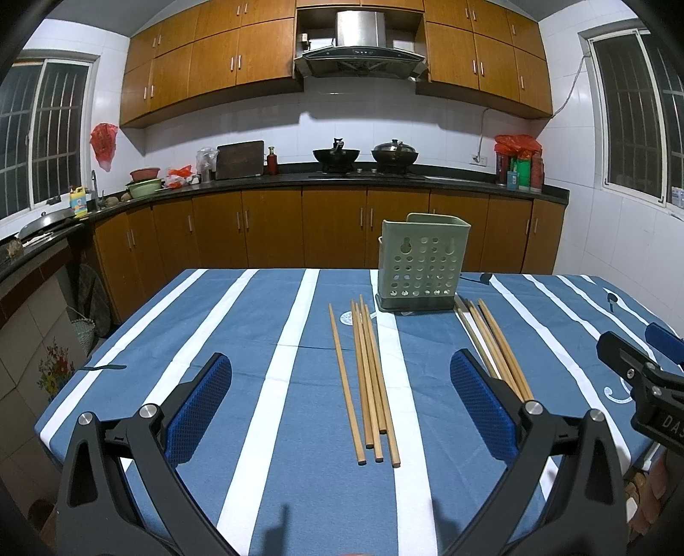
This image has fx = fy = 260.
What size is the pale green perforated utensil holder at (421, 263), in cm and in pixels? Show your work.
Actual span ~ 15.8 cm
Opposite edges: (418, 311), (427, 213)
Span in the image = sqrt((427 - 418)**2 + (311 - 213)**2) = 98 px
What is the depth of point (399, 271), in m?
0.383
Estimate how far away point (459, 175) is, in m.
1.899
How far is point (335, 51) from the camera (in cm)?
119.8
